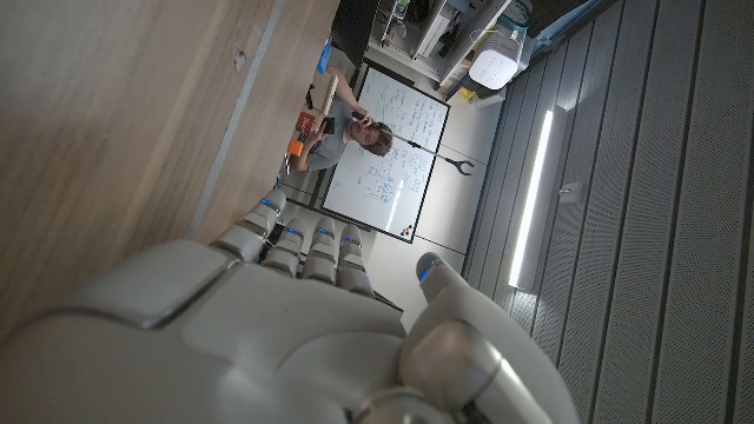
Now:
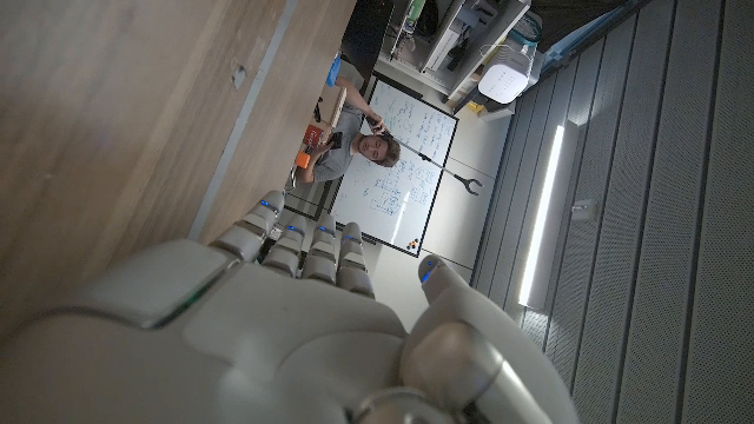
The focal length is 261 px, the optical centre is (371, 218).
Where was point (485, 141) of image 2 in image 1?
[477, 128]
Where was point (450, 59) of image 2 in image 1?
[441, 45]
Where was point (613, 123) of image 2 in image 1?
[599, 107]
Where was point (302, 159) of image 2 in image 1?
[295, 147]
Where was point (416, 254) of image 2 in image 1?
[410, 241]
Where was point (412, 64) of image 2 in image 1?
[404, 50]
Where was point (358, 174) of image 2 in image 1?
[352, 163]
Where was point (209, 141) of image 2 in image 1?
[215, 118]
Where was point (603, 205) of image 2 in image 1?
[589, 188]
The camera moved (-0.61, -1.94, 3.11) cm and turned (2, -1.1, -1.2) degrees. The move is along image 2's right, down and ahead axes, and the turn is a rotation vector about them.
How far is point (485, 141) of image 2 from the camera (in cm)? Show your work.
In image 1: (477, 128)
Lens distortion: small
Without the rotation = (477, 128) rotated by (-2, 1.1, 1.2) degrees = (483, 140)
Disparity in x = 483 − 485 = -2 px, too small to triangulate
Depth by eye ≈ 267.5 cm
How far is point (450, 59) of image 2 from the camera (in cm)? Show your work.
In image 1: (441, 45)
Lens distortion: small, but non-square pixels can throw off triangulation
Depth by eye ≈ 233.0 cm
